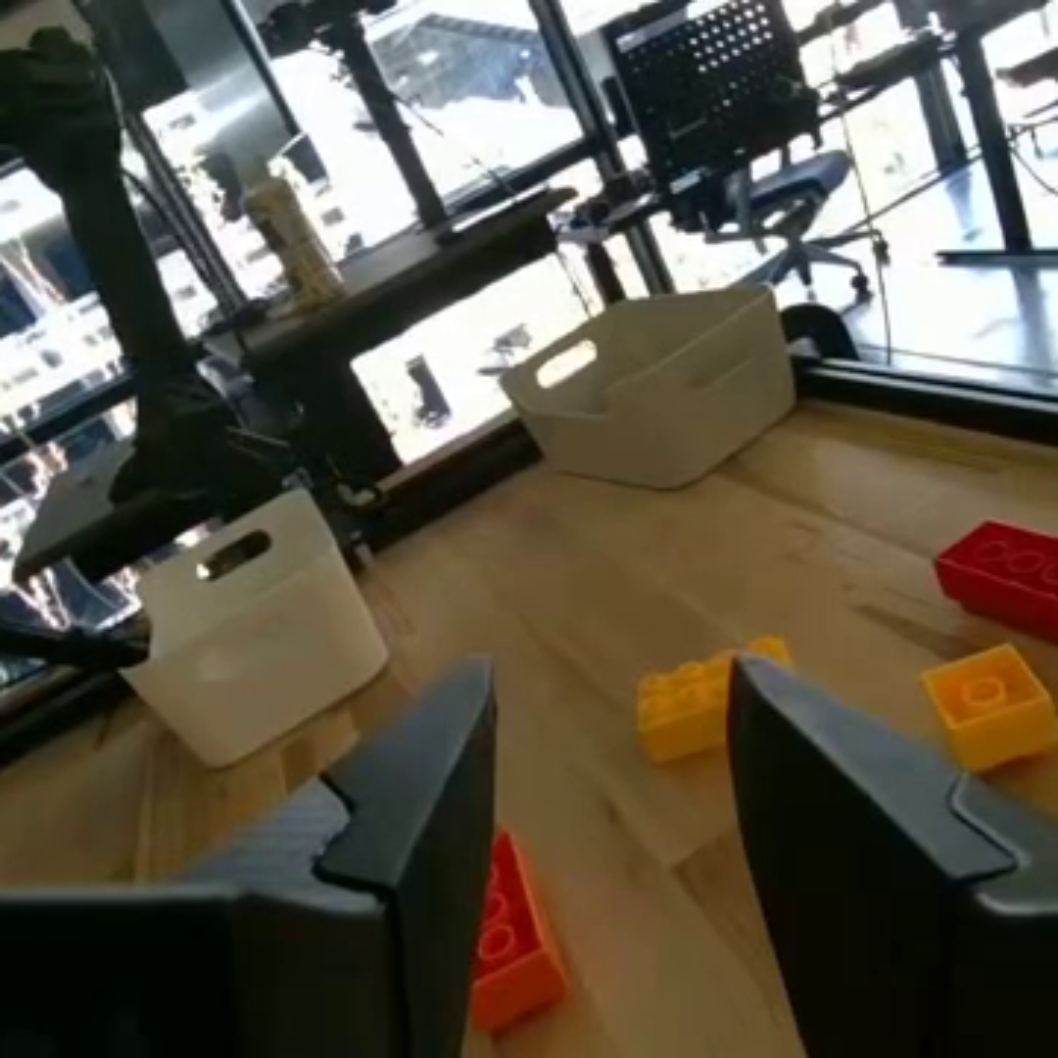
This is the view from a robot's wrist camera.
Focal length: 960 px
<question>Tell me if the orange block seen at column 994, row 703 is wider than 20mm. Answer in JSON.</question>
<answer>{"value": true}</answer>
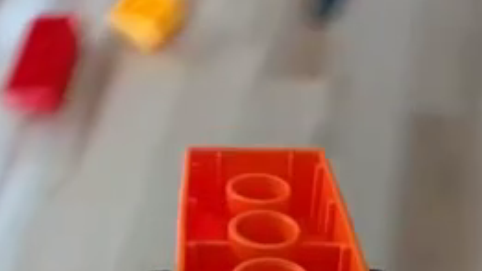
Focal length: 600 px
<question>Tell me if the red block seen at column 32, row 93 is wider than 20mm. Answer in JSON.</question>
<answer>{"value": true}</answer>
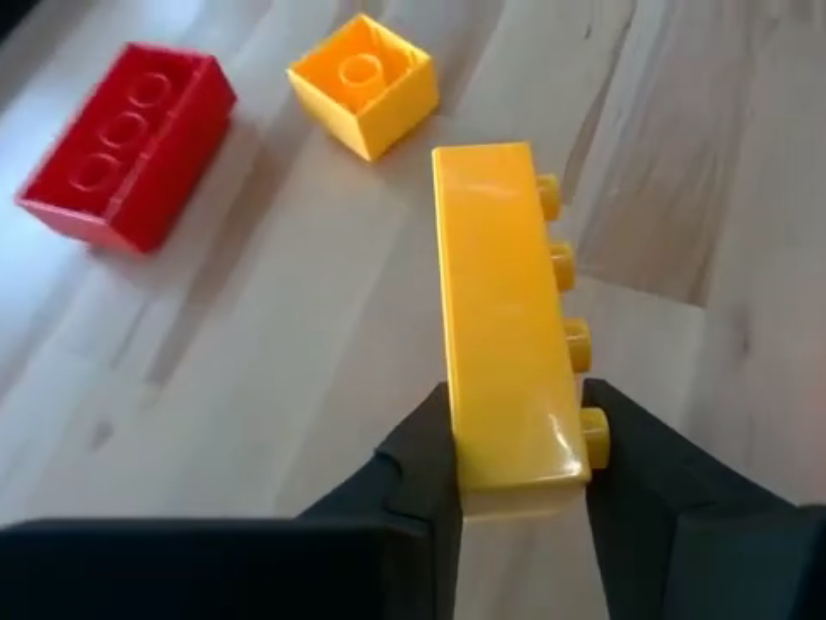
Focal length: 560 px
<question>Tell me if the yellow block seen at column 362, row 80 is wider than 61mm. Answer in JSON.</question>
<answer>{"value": false}</answer>
